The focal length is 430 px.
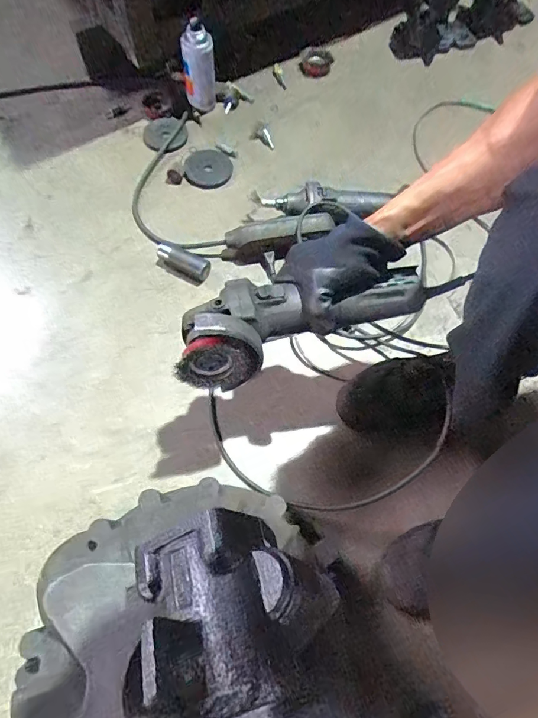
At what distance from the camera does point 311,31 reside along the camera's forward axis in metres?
1.107

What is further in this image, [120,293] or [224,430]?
[120,293]

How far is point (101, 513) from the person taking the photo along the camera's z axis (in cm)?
57.8

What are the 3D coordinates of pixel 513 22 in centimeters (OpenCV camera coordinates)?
(59.8, -82.3, 106.4)

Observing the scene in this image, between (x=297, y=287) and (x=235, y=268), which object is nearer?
(x=297, y=287)

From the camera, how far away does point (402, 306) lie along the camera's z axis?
0.477 metres

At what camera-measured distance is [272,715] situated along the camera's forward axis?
22.2cm

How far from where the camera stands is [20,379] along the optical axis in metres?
0.646

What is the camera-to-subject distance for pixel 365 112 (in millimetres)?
942

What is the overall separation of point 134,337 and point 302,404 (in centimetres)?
28.3

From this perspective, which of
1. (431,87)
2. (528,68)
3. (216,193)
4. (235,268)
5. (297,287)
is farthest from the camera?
(528,68)

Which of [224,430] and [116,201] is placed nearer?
[224,430]

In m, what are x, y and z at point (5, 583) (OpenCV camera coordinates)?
(-0.327, 0.278, 0.538)

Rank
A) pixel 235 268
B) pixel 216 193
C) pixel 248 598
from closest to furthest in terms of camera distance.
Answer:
pixel 248 598 < pixel 235 268 < pixel 216 193

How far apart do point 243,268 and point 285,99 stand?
1.393ft

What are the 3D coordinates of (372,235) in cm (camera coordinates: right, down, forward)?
(10.4, -12.3, 43.4)

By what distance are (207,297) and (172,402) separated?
19.3 cm

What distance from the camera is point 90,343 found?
0.669 metres

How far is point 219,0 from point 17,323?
26.69 inches

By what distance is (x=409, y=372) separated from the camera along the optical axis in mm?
639

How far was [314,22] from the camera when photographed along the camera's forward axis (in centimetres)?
108.5

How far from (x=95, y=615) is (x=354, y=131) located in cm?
95.2

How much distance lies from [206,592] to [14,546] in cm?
40.4
